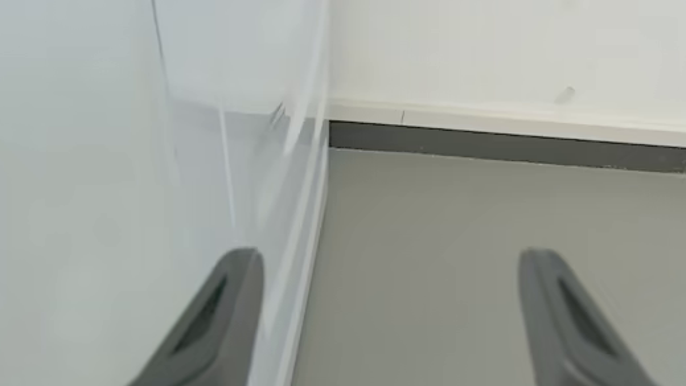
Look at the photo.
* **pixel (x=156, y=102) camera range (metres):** 0.22
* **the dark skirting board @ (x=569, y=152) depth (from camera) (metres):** 0.90
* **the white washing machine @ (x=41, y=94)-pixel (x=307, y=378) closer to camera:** white washing machine @ (x=41, y=94)
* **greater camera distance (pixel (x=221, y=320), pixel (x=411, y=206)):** pixel (x=411, y=206)
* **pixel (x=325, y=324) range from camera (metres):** 0.68
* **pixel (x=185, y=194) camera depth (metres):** 0.24
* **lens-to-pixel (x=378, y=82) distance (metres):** 0.88
